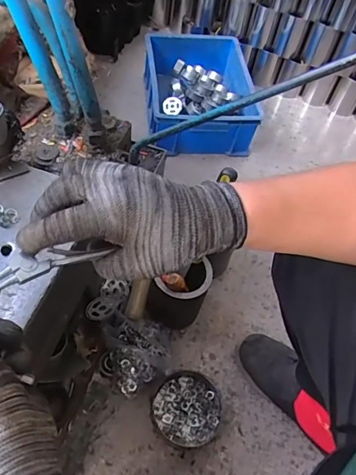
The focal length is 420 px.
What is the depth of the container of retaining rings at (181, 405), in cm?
77.0
